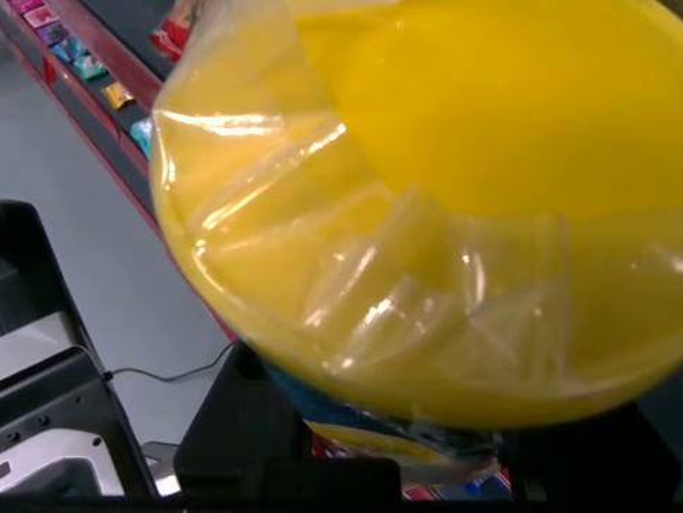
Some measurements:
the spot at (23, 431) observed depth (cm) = 40.4
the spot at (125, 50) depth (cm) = 52.2
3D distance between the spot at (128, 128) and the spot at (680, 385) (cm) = 108.8
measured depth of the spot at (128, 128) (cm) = 104.8
